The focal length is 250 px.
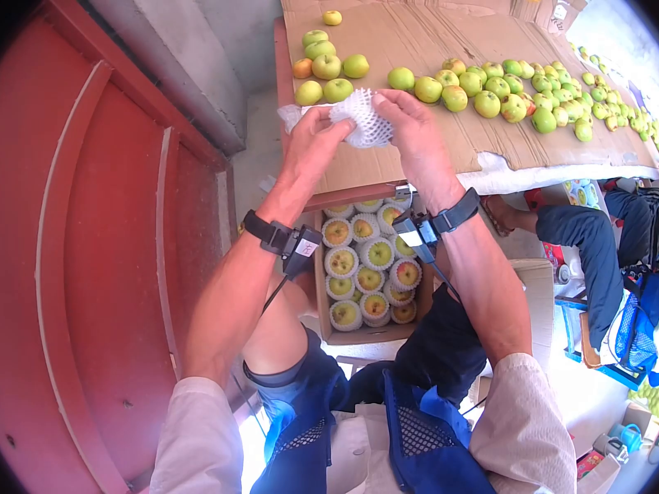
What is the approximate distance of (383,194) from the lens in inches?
17.92

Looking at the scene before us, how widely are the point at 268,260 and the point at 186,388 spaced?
0.19m

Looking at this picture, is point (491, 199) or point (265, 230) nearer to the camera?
point (265, 230)

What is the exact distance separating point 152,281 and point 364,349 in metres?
0.66

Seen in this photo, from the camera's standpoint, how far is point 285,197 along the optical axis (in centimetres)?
28.1

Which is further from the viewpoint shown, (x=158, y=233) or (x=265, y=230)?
(x=158, y=233)

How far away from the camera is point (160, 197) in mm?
501

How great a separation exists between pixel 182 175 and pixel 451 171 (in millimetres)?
697

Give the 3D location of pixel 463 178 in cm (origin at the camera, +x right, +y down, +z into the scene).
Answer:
(25.5, -13.3, 42.2)

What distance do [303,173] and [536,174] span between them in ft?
1.70

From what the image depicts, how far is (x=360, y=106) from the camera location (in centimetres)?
28.6

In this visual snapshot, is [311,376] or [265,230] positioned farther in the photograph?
[311,376]

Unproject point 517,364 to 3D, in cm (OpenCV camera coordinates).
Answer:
(22.7, 13.9, 21.7)

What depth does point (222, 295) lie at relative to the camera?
10.93 inches

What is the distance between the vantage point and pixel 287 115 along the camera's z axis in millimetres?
468

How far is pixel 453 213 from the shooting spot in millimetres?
269

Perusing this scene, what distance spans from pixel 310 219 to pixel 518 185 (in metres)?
0.49

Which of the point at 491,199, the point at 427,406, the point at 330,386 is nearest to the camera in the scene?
the point at 427,406

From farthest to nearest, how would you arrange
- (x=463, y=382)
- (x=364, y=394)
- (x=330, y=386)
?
(x=364, y=394)
(x=330, y=386)
(x=463, y=382)

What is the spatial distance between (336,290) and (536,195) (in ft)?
2.81

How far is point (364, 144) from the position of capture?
0.31 meters

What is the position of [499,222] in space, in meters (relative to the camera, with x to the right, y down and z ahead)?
(0.610, -0.093, 0.754)

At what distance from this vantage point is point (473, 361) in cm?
33.8
